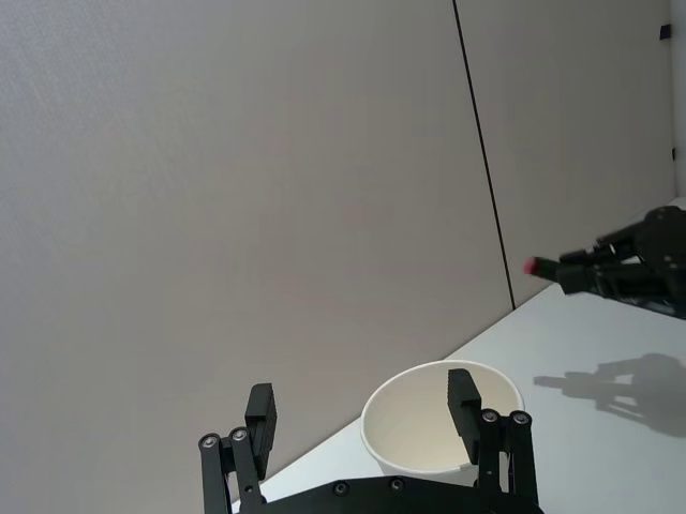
Question: Pixel x=34, y=107 vs pixel x=136, y=492: is the first one farther from the camera? True or false?
Answer: false

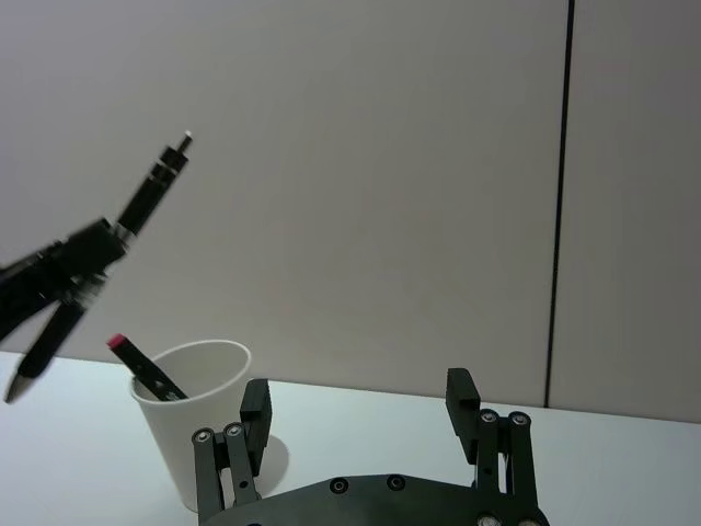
Question: Pixel x=563, y=104 vs pixel x=292, y=324: is the first one farther from the camera? True or false?
Answer: false

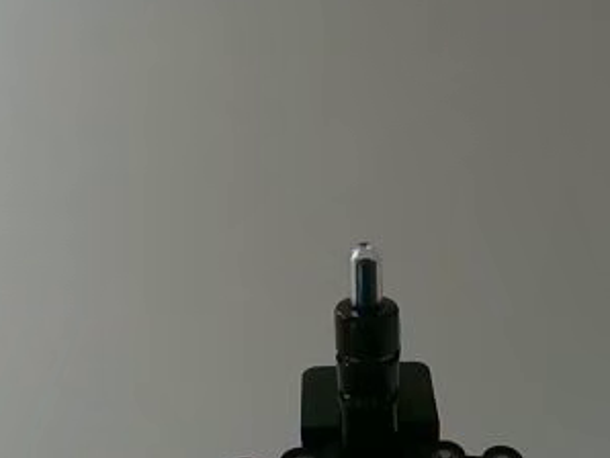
Question: Pixel x=531, y=168 vs pixel x=234, y=140: is the first one farther from the camera? True or false?
Answer: false

